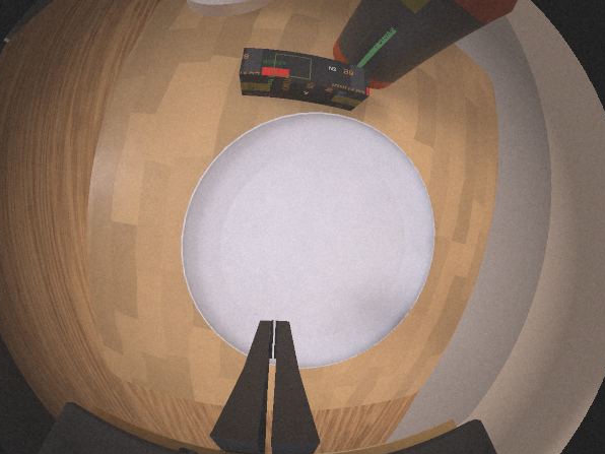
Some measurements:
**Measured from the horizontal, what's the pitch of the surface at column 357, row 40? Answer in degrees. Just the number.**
90

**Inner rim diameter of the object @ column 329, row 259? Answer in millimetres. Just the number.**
209

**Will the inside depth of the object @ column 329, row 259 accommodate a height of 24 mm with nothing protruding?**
nope

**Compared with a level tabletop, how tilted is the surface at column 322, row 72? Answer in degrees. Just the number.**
0

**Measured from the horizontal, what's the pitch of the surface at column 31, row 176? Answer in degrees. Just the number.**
0

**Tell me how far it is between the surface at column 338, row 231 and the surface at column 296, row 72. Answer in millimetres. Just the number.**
119

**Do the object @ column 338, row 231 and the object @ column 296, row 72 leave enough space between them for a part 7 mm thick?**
yep

